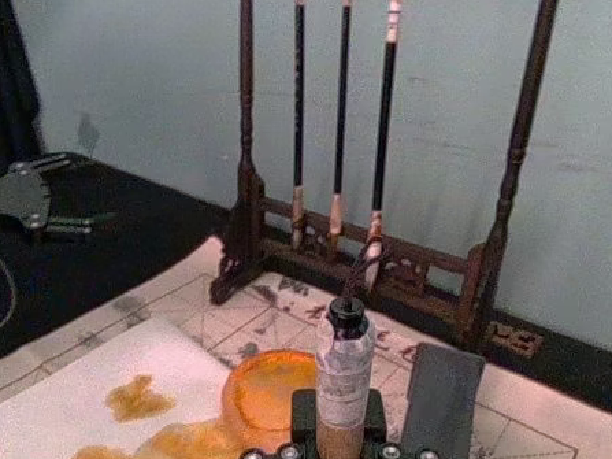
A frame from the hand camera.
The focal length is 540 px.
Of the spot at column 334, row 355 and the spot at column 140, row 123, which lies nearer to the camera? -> The spot at column 334, row 355.
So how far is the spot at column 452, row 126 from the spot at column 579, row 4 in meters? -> 0.15 meters.
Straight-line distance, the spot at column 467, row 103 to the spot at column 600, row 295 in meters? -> 0.22 meters.
